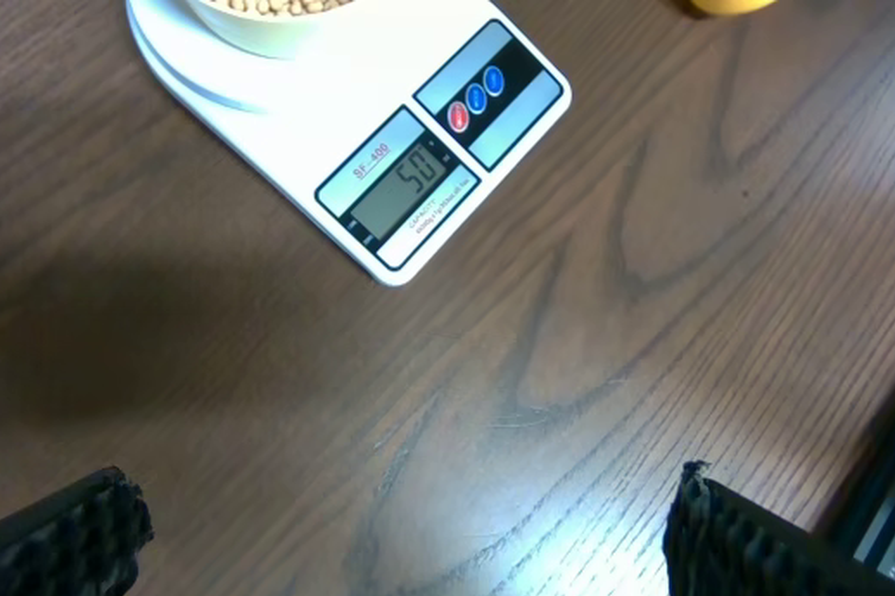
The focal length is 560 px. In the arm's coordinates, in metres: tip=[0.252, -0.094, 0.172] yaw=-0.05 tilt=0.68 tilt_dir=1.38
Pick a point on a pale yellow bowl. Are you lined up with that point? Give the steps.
Pale yellow bowl: at (273, 37)
Going straight down, the gripper lands at: (367, 460)
Error right in the picture ~ -0.046 m
Error up in the picture ~ 0.176 m
Picture right, in the arm's axes = (cos(yaw), sin(yaw)) = (cos(-0.05), sin(-0.05)) = (0.999, -0.050)
Picture up, in the arm's axes = (-sin(yaw), cos(yaw)) = (0.050, 0.999)
Move = error right * picture right + error up * picture up = -0.046 * (0.999, -0.050) + 0.176 * (0.050, 0.999) = (-0.037, 0.178) m
Goal = tip + move = (0.252, -0.094) + (-0.037, 0.178) = (0.215, 0.084) m
Length of the move = sqrt((-0.037)**2 + 0.178**2) = 0.182 m
Lined up (within 0.02 m)? 0.182 >= 0.02, so no
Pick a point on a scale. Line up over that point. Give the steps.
Scale: at (384, 126)
Going straight down, the gripper lands at: (367, 460)
Error right in the picture ~ 0.004 m
Error up in the picture ~ 0.161 m
Picture right, in the arm's axes = (cos(yaw), sin(yaw)) = (cos(-0.05), sin(-0.05)) = (0.999, -0.050)
Picture up, in the arm's axes = (-sin(yaw), cos(yaw)) = (0.050, 0.999)
Move = error right * picture right + error up * picture up = 0.004 * (0.999, -0.050) + 0.161 * (0.050, 0.999) = (0.012, 0.161) m
Goal = tip + move = (0.252, -0.094) + (0.012, 0.161) = (0.264, 0.067) m
Length of the move = sqrt(0.012**2 + 0.161**2) = 0.161 m
Already lined up (within 0.02 m)? 0.161 >= 0.02, so no
